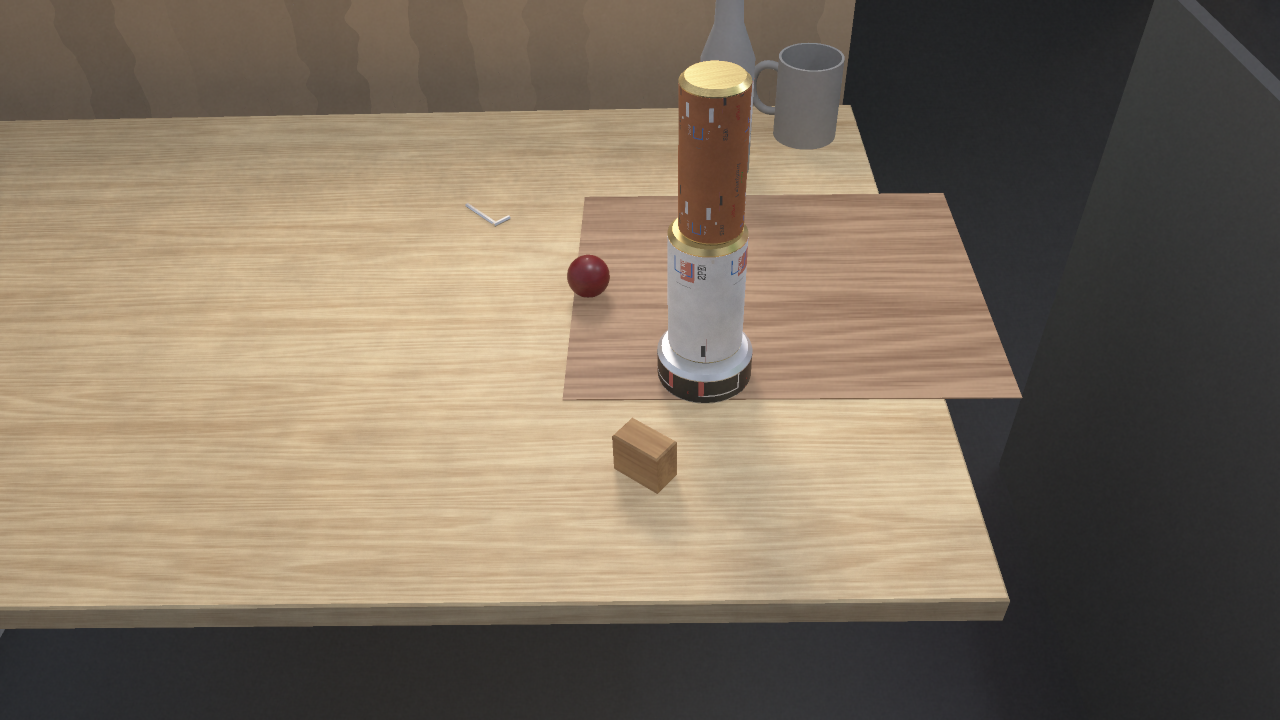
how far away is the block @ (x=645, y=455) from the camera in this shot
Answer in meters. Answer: 0.769
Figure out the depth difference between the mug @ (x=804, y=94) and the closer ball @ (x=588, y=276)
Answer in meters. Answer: 0.189
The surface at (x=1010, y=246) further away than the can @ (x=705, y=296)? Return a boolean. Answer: true
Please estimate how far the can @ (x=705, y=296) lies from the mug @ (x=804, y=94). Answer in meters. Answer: 0.450
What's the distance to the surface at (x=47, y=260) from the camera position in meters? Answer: 1.053
